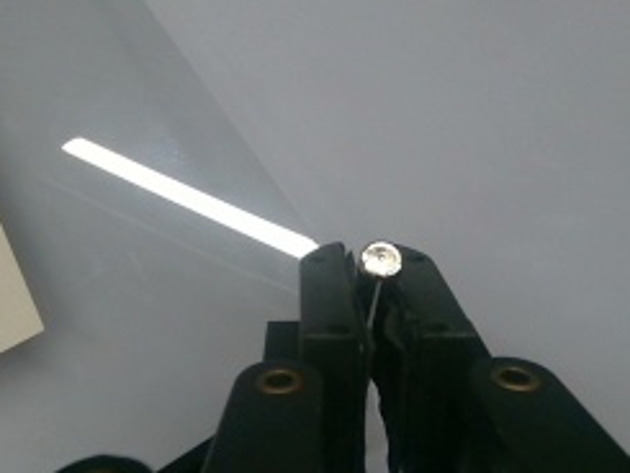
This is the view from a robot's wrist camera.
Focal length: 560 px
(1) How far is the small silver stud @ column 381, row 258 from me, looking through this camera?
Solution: roughly 10.0 centimetres
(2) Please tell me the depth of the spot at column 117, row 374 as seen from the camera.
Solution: roughly 15.0 centimetres
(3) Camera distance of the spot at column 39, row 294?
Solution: roughly 15.8 centimetres
